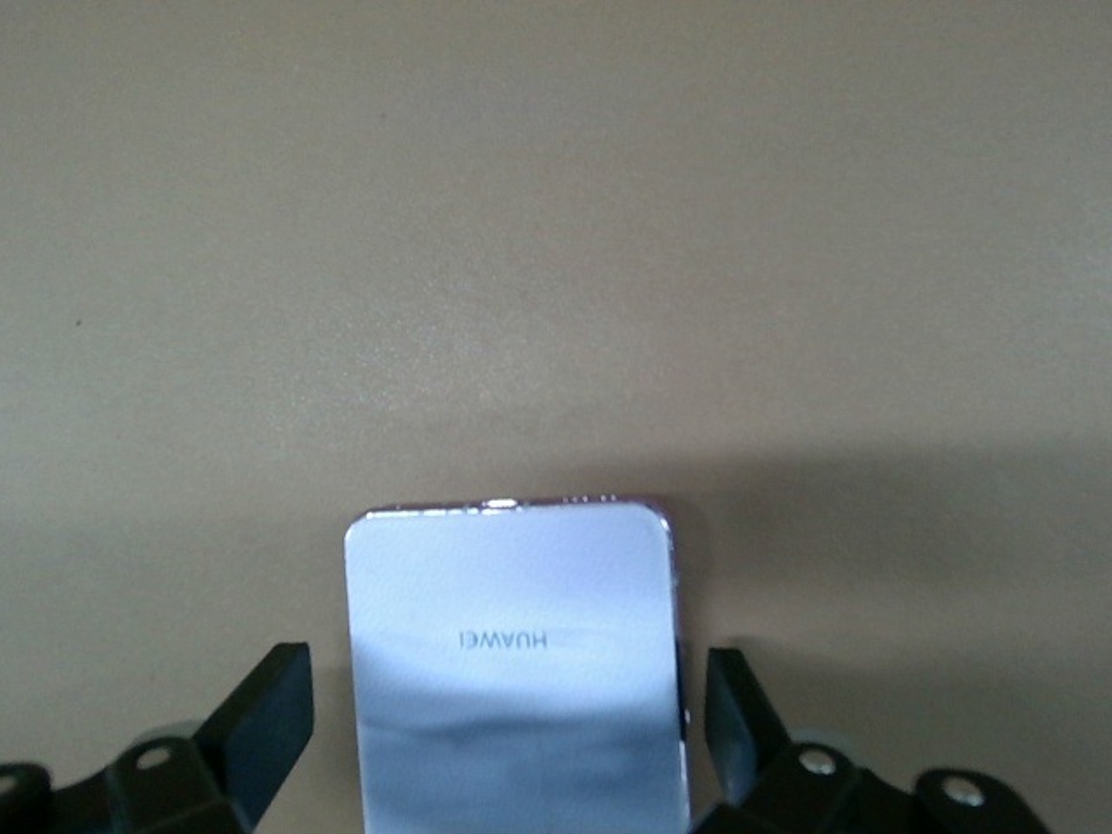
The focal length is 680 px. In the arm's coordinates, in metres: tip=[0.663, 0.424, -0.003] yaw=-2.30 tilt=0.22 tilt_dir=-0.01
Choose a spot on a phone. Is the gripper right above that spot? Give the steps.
Phone: at (515, 659)
Going straight down, the gripper lands at: (516, 664)
Gap right in the picture ~ 0.003 m
Gap up in the picture ~ 0.007 m
Picture right, in the arm's axes = (cos(yaw), sin(yaw)) = (cos(-2.30), sin(-2.30)) = (-0.666, -0.746)
Picture up, in the arm's axes = (-sin(yaw), cos(yaw)) = (0.746, -0.666)
Move = gap right * picture right + gap up * picture up = 0.003 * (-0.666, -0.746) + 0.007 * (0.746, -0.666) = (0.003, -0.007) m
Goal = tip + move = (0.663, 0.424) + (0.003, -0.007) = (0.666, 0.417) m
Length of the move = sqrt(0.003**2 + (-0.007)**2) = 0.008 m
Lined up (within 0.02 m)? 0.008 < 0.02, so yes
